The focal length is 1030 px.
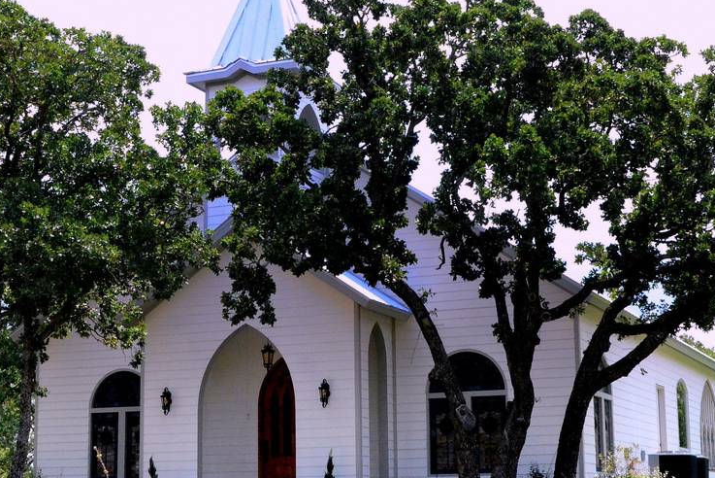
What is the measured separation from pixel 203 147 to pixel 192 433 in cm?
608

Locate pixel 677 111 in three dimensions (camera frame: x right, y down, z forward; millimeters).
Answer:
(5318, -2118, 17371)

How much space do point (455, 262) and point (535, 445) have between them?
4.33 m

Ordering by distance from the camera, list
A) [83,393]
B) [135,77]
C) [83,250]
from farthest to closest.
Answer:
[83,393]
[135,77]
[83,250]

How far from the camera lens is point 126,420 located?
900 inches

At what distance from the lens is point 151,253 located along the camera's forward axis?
18.2 meters

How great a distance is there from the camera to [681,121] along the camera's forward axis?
17.4 meters

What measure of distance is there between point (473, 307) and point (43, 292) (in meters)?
9.15

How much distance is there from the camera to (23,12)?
18.4 meters

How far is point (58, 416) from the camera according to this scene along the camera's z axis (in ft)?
76.2

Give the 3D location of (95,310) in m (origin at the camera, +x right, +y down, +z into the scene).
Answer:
(-5.21, 1.42, 20.39)

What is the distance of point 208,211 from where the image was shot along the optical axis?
2529 centimetres

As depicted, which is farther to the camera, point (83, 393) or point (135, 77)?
point (83, 393)

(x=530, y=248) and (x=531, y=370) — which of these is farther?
(x=531, y=370)

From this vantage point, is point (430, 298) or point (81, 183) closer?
point (81, 183)

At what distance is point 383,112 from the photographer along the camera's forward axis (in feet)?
57.5

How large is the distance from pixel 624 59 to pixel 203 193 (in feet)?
26.4

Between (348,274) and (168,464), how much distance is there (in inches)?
213

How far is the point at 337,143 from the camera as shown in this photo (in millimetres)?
18147

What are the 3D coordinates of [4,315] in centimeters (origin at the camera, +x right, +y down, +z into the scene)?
(-697, 150, 2020)

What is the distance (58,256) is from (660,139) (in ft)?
32.9

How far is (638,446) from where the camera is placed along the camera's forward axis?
24321mm

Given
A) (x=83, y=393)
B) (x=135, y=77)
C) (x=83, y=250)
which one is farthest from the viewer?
(x=83, y=393)
